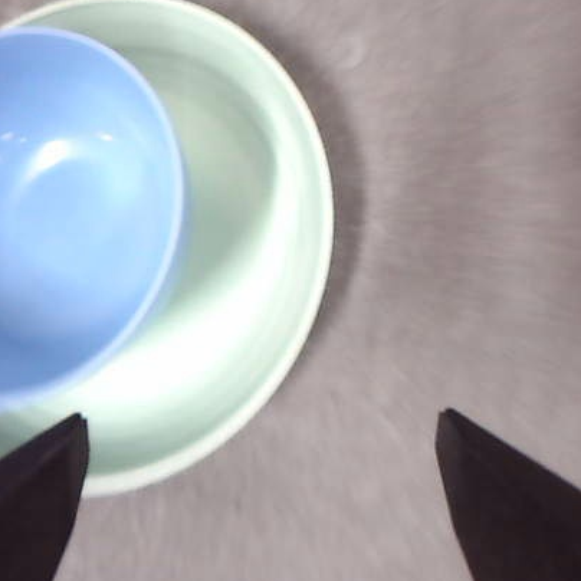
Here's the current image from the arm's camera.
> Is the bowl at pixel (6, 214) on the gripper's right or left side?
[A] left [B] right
[A]
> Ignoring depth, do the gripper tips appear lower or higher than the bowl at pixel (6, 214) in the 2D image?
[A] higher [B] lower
[B]
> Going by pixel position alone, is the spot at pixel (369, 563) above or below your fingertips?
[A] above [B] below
[B]
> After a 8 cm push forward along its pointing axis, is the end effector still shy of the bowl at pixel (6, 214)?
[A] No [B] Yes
[B]
